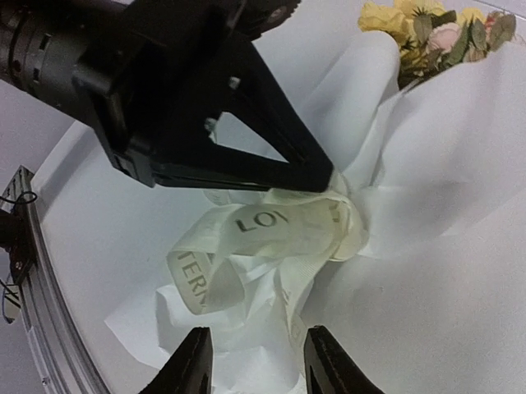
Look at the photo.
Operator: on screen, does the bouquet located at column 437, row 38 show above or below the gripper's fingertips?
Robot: above
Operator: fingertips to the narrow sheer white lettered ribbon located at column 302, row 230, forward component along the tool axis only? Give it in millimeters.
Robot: 46 millimeters
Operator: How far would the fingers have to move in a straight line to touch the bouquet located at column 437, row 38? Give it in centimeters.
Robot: 28.2 centimeters
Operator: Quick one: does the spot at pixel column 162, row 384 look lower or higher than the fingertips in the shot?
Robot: lower
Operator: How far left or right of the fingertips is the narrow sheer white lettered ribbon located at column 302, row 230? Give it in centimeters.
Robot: 1.8 centimeters right
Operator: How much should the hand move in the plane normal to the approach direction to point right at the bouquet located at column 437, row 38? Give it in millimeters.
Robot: 168 millimeters right; 132 millimeters up
